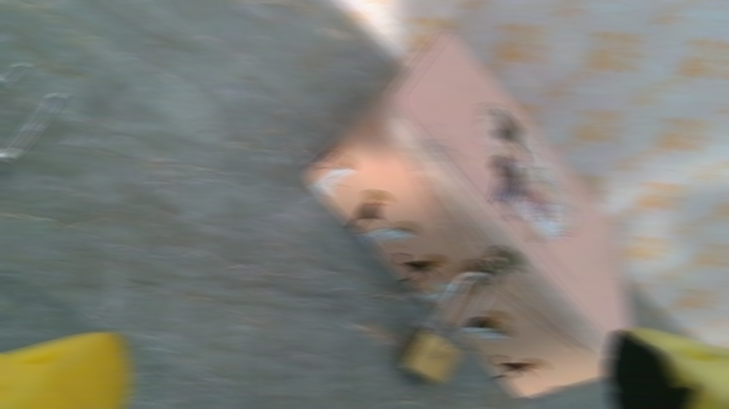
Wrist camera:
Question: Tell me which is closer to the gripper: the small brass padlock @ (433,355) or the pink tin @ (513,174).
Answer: The small brass padlock.

